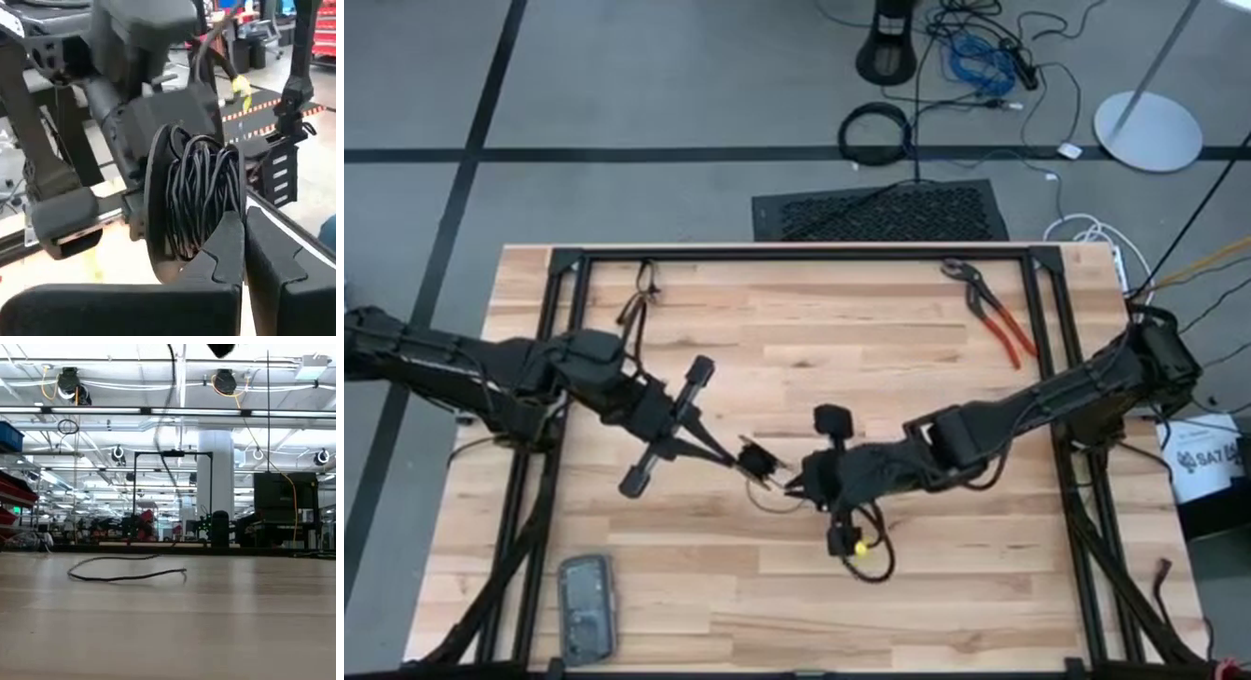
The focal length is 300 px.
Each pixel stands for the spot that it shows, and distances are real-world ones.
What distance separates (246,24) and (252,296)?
5.369m

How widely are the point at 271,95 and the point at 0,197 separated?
9.346 feet

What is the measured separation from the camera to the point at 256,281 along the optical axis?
78mm

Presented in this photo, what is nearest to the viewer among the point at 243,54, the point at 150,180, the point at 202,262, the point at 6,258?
the point at 202,262

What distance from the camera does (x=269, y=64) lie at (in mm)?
4655

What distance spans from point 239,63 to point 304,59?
13.824 feet

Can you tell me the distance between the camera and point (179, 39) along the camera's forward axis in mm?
194

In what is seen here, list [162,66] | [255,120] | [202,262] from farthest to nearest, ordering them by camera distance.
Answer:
[255,120]
[162,66]
[202,262]

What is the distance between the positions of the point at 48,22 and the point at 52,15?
2.5 centimetres

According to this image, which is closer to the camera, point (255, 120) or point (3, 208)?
point (3, 208)

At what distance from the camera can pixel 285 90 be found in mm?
754

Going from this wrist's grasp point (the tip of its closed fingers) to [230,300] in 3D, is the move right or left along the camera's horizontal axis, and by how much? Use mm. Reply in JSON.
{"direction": "left", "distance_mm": 21}

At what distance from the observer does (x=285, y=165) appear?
2.662 feet

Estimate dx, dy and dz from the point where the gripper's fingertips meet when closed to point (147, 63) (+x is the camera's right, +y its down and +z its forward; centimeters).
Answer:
(-4.1, -9.2, 10.7)

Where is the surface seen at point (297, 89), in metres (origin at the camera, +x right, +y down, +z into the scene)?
(0.327, -0.201, 0.727)

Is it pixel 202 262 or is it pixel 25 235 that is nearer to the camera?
pixel 202 262

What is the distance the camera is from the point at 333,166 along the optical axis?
77.44 inches

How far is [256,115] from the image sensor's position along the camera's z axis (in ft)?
9.824

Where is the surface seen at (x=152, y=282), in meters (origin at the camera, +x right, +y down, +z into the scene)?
(-0.024, 0.194, 0.522)

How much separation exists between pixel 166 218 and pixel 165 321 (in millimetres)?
91

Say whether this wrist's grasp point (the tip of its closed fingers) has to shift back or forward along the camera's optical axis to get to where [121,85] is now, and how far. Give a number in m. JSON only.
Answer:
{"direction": "forward", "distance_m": 0.131}

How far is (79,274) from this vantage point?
57.1 centimetres

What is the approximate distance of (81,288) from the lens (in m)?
0.036

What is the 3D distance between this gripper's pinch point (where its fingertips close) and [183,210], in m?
0.027

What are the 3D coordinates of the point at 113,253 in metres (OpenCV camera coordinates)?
(-0.101, 0.163, 0.599)

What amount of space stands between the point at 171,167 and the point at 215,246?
0.212 ft
